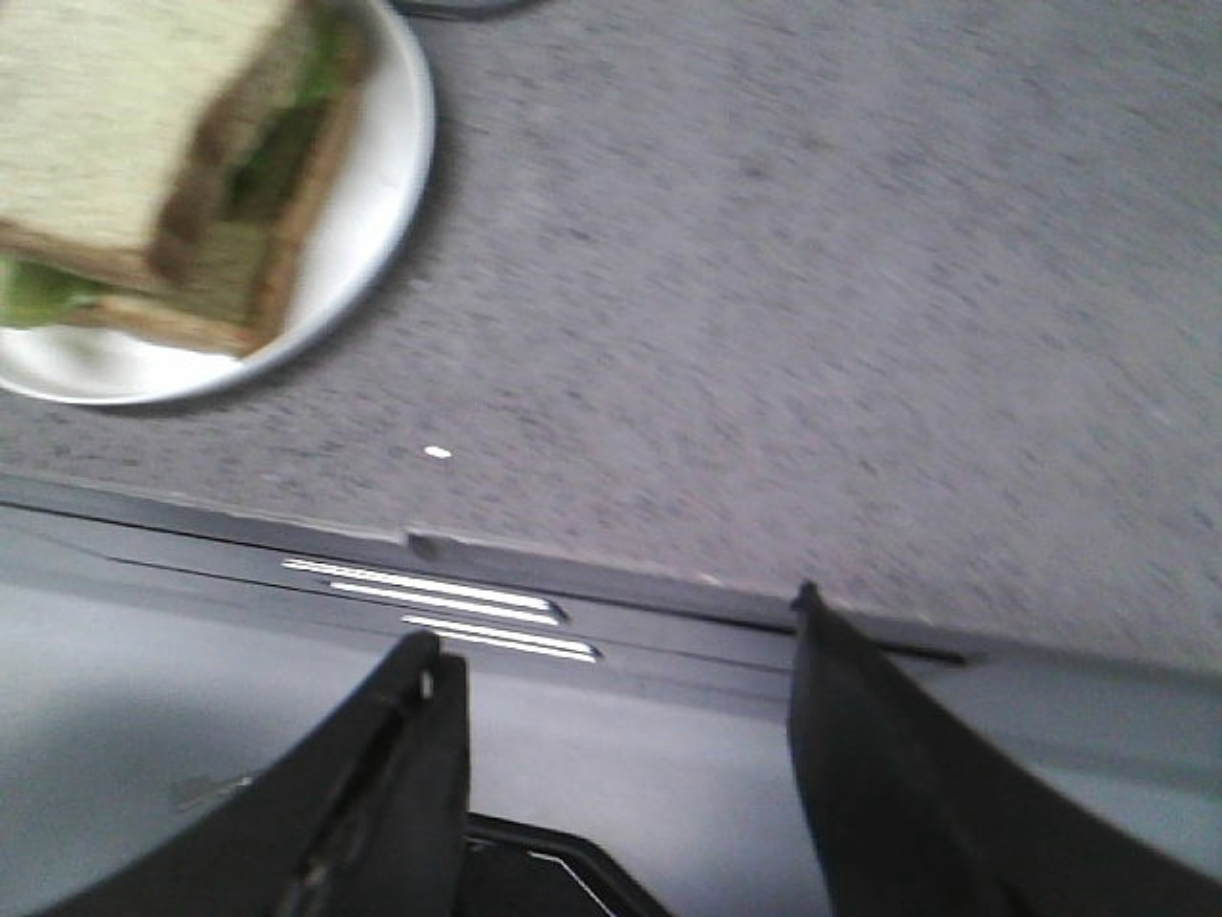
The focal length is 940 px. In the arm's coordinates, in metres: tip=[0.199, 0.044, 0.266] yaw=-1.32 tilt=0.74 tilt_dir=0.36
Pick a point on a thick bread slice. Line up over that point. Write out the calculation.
Thick bread slice: at (134, 96)
Spot straight below the gripper: (724, 797)
Offset right in the picture ≈ -0.144 m
Offset up in the picture ≈ 0.177 m
Picture right, in the arm's axes = (cos(yaw), sin(yaw)) = (cos(-1.32), sin(-1.32)) = (0.248, -0.969)
Picture up, in the arm's axes = (-sin(yaw), cos(yaw)) = (0.969, 0.248)
Move = offset right × picture right + offset up × picture up = -0.144 × (0.248, -0.969) + 0.177 × (0.969, 0.248) = (0.136, 0.183) m
Target = tip + move = (0.199, 0.044) + (0.136, 0.183) = (0.335, 0.227) m
Distance to move = √(0.136² + 0.183²) = 0.228 m
Lined up before the move (within 0.02 m)? 0.228 ≥ 0.02, so no
